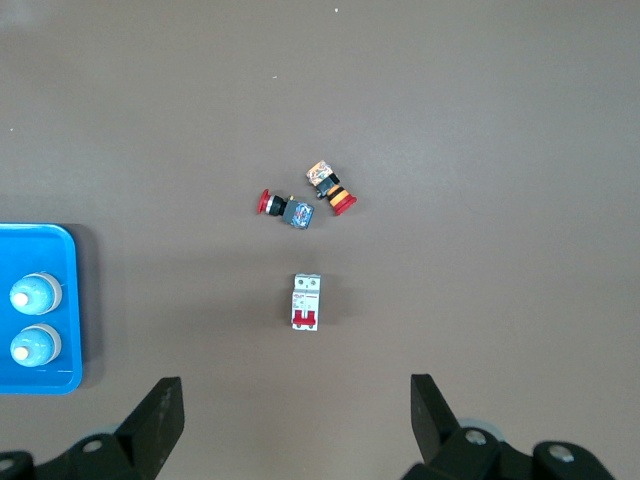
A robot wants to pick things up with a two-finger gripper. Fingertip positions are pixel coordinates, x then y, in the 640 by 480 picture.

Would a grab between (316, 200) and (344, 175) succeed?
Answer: Yes

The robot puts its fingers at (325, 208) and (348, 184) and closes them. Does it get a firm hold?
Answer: Yes

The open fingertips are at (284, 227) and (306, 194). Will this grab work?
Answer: Yes

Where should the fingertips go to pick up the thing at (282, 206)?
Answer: [[281, 226], [293, 192]]

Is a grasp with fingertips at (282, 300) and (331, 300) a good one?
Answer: Yes

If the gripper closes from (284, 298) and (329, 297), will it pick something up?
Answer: Yes

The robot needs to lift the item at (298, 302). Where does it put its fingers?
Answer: [[287, 299], [326, 301]]

